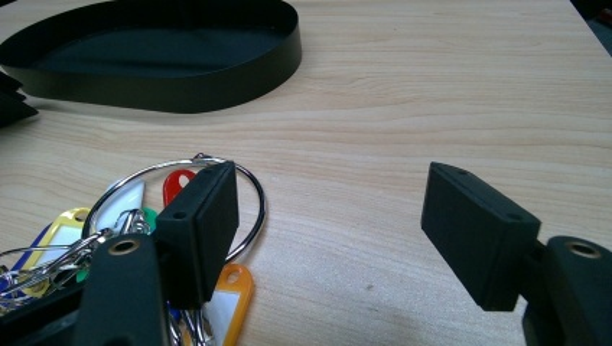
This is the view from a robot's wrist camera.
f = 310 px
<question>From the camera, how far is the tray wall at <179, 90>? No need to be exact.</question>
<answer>Approx. 9 in</answer>
